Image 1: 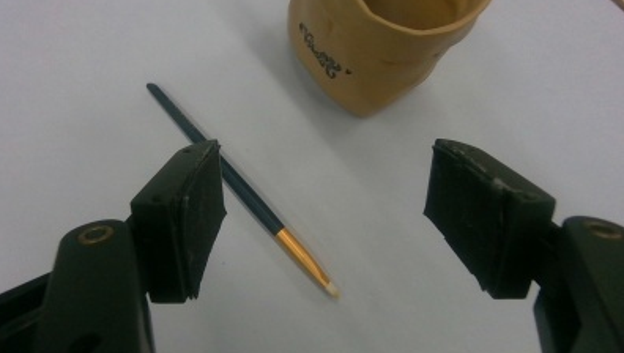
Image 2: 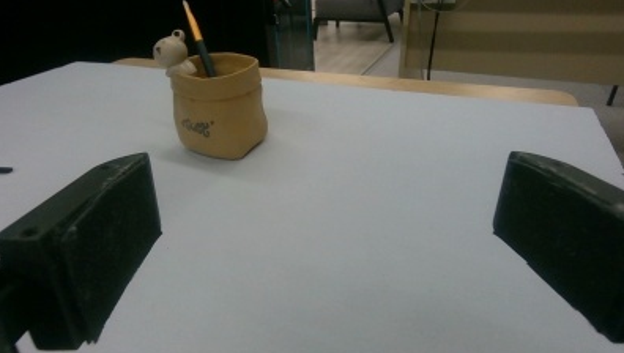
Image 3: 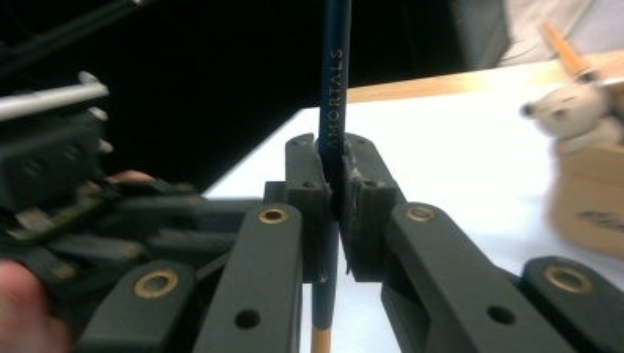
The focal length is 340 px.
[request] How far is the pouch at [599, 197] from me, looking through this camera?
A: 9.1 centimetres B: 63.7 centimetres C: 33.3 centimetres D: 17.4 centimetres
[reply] D
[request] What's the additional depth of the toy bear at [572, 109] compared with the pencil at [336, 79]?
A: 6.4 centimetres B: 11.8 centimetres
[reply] A
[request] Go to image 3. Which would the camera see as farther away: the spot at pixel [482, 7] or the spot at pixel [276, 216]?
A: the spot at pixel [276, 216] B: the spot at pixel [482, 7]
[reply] B
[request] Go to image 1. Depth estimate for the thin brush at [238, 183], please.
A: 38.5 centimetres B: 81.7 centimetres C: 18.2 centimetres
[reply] C
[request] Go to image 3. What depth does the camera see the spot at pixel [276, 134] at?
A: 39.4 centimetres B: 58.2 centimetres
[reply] B
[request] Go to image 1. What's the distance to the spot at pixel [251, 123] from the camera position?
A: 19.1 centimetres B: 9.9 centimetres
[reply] A
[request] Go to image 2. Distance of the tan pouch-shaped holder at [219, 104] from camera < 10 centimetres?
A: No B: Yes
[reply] A
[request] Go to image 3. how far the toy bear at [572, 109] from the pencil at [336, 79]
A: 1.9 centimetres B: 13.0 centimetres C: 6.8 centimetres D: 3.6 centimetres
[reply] B
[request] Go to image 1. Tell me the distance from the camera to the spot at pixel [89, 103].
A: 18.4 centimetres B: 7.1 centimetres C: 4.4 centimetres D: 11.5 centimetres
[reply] A
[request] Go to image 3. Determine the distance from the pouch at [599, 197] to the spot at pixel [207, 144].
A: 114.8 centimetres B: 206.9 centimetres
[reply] A
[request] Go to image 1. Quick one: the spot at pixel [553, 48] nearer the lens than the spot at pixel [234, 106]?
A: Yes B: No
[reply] B
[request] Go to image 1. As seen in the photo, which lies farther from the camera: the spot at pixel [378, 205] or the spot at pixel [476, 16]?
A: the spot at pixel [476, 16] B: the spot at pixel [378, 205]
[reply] B
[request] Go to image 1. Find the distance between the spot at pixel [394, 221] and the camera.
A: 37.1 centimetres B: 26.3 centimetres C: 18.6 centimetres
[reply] C
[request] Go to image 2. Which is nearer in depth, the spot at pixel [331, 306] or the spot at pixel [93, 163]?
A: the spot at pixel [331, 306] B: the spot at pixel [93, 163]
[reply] A
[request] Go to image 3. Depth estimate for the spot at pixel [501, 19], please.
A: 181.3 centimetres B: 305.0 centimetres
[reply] A
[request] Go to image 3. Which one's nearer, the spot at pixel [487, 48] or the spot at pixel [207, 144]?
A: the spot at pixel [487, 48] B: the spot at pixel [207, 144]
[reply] B
